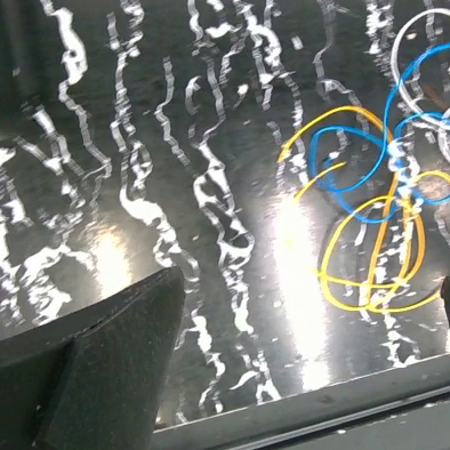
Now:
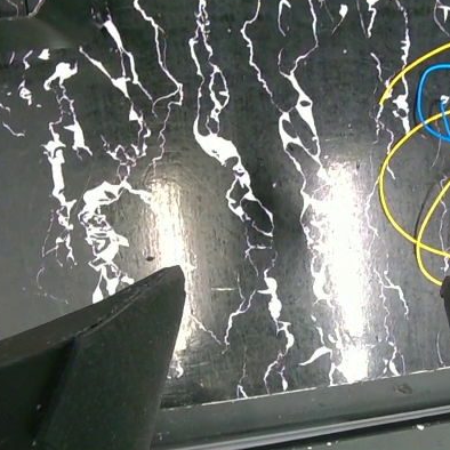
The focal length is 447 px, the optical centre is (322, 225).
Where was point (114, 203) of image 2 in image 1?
[54, 266]
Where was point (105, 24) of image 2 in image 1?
[35, 115]
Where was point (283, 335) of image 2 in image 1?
[213, 365]
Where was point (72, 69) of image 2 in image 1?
[8, 154]
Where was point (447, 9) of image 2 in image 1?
[328, 83]
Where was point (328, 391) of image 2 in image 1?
[259, 409]
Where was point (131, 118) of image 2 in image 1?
[64, 192]
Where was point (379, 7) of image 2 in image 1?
[274, 84]
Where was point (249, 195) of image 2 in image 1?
[174, 248]
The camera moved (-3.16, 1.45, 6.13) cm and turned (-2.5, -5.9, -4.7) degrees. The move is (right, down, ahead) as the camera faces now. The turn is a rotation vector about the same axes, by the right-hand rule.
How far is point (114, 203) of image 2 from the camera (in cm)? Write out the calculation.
In image 1: (54, 266)
Lens distortion: small
Corrected for the turn = (54, 266) rotated by (2.5, 5.9, 4.7) degrees = (112, 226)
Disparity in y = 226 − 203 = 23 px
Pixels from centre = 226 − 225 = 1 px
Depth = (focal length × move down − pixels from centre × move ahead) / disparity = (447 × 1.45 − 1 × 6.13) / 23 = (648.15 − 6.13) / 23 = 642.02 / 23 = 27.9 cm
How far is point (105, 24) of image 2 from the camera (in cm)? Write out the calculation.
In image 1: (35, 115)
Lens distortion: small
Corrected for the turn = (35, 115) rotated by (2.5, 5.9, 4.7) degrees = (103, 81)
Disparity in y = 81 − 24 = 57 px
Pixels from centre = 81 − 225 = -144 px
Depth = (focal length × move down − pixels from centre × move ahead) / disparity = (447 × 1.45 − (-144) × 6.13) / 57 = (648.15 − (-882.72)) / 57 = 1530.87 / 57 = 26.9 cm
